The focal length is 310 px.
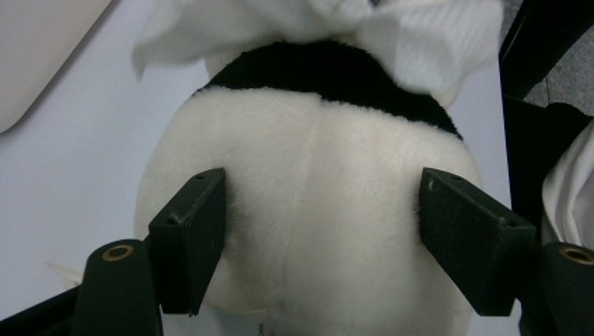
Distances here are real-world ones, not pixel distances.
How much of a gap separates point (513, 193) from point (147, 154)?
333 mm

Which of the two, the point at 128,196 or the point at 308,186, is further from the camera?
the point at 128,196

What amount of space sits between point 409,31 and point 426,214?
0.067m

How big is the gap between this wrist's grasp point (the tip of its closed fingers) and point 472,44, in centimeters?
7.9

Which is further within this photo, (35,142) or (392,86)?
(35,142)

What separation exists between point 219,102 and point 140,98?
168mm

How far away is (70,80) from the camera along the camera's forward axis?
0.803 ft

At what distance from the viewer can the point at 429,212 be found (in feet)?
0.276

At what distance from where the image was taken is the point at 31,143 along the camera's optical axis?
23.0 centimetres

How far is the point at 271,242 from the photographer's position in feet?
0.284

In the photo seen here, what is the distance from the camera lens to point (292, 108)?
0.342 feet

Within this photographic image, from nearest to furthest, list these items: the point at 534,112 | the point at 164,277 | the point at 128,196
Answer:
1. the point at 164,277
2. the point at 128,196
3. the point at 534,112

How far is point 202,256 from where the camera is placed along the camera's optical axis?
0.235 ft

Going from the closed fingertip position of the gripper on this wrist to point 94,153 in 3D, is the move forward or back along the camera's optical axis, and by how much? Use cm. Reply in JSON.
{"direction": "forward", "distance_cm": 11.2}

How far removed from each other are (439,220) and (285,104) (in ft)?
0.194

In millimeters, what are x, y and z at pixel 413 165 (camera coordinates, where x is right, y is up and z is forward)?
(35, 1, 92)

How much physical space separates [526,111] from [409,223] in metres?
0.389

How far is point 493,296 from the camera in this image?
0.208ft

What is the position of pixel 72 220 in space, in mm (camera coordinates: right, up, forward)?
(-158, -37, 211)

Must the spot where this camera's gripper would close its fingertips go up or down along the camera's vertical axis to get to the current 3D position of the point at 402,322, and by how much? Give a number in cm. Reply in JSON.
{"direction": "down", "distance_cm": 3.3}

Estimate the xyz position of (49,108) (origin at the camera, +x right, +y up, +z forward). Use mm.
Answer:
(-196, 47, 238)

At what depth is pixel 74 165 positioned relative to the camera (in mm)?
223

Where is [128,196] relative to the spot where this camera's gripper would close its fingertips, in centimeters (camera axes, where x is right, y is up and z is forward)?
(-13.0, -1.3, 10.1)

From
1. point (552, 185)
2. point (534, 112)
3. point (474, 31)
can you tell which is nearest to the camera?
point (474, 31)

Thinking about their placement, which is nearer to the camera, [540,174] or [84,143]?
[84,143]

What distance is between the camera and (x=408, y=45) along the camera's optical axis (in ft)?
0.367

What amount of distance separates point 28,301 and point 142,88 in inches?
6.47
